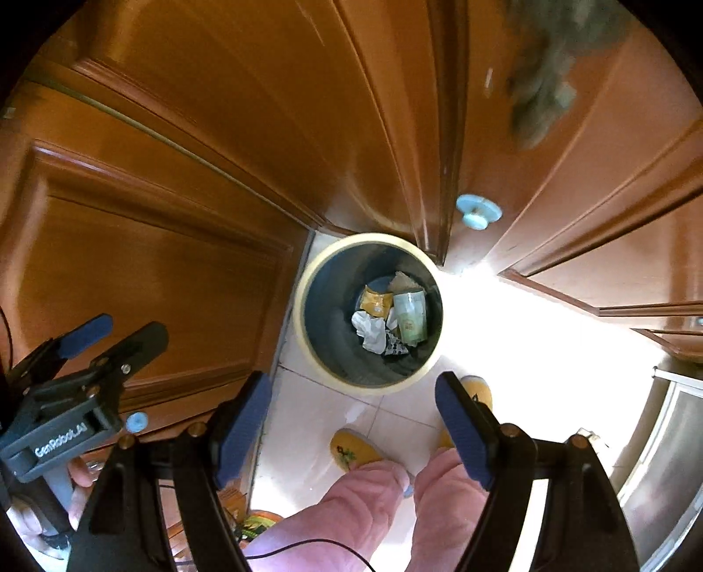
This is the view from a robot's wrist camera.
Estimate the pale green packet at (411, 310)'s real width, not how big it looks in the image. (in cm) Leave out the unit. 5.8
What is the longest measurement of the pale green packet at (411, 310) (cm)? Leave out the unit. 11.1
